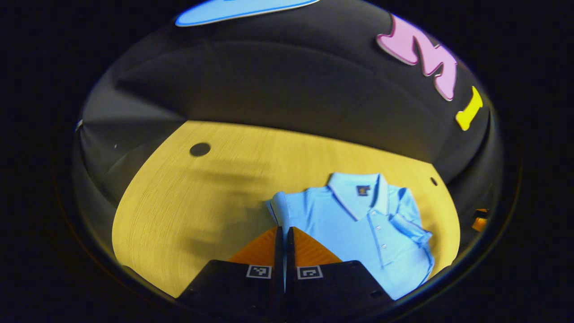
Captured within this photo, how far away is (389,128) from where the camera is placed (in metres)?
0.344

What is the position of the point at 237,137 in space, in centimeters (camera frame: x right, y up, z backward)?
(-13.5, 7.7, -35.0)

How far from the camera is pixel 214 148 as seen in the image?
31.0 centimetres

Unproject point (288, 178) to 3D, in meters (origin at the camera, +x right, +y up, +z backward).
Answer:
(-0.003, -0.031, -0.286)

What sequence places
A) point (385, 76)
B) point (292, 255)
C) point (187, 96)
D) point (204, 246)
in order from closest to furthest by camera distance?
point (292, 255) → point (204, 246) → point (385, 76) → point (187, 96)

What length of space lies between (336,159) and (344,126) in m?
0.105

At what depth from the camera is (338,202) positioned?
0.257 m

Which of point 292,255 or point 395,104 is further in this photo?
point 395,104

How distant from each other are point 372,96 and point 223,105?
35.6cm

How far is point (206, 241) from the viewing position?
16.0cm

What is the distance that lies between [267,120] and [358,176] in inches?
10.96

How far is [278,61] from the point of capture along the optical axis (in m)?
0.201

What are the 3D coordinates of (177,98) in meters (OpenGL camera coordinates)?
(-0.294, 0.195, -0.252)

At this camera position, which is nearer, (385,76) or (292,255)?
(292,255)

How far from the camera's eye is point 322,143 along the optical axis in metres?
0.396

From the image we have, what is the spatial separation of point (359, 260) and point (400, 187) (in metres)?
0.276

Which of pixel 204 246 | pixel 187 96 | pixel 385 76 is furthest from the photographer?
pixel 187 96

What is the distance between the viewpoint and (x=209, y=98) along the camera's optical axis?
274 millimetres

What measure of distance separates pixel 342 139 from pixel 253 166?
27.7 cm

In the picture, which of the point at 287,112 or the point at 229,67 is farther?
the point at 287,112

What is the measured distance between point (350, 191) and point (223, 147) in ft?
1.005

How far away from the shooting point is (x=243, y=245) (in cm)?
17.2

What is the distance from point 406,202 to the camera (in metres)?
0.264
